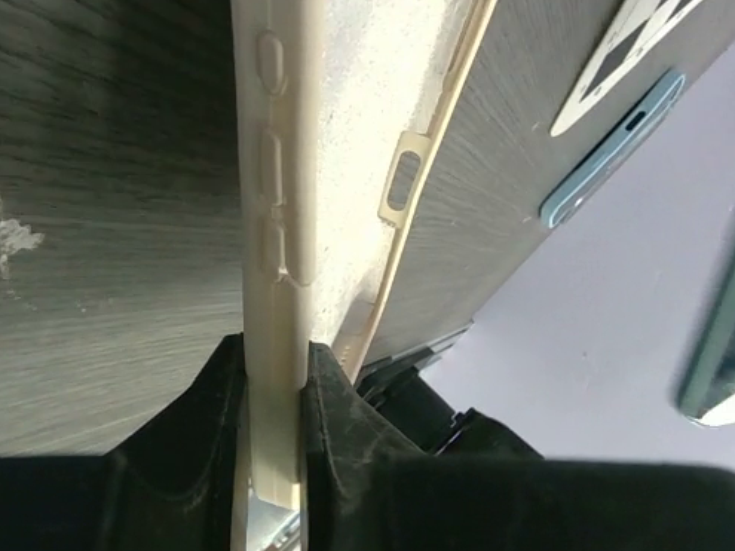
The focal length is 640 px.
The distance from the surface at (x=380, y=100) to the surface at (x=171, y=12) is 5.9 centimeters.
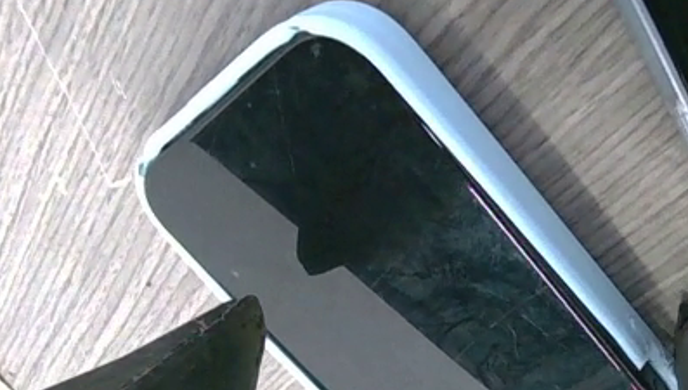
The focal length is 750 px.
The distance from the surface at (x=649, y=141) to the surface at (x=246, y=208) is 8.3 centimeters.
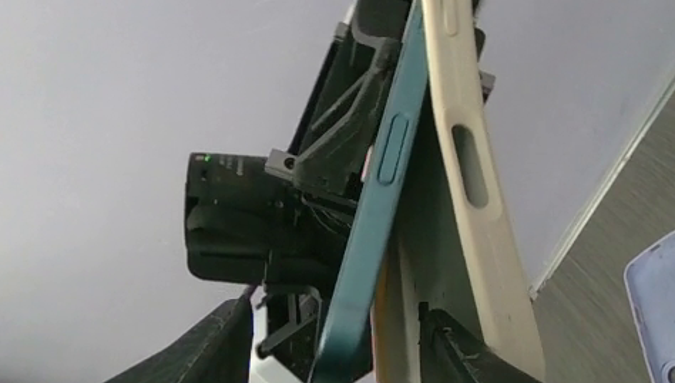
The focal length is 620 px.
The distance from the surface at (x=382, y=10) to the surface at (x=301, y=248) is 14.0 centimeters.
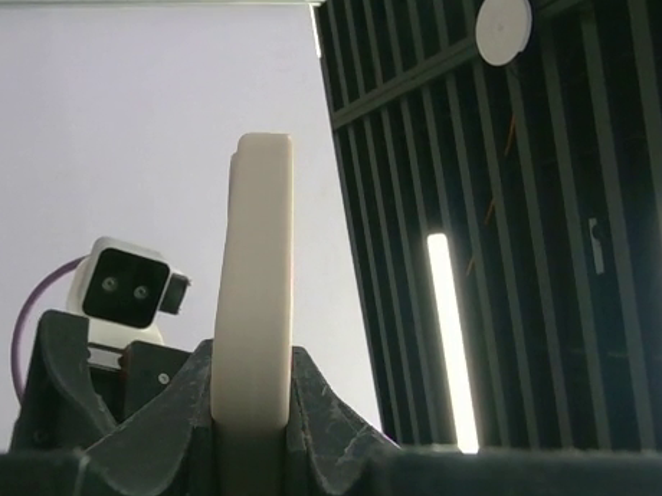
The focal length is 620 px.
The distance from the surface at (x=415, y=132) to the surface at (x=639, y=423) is 137.7 centimeters.
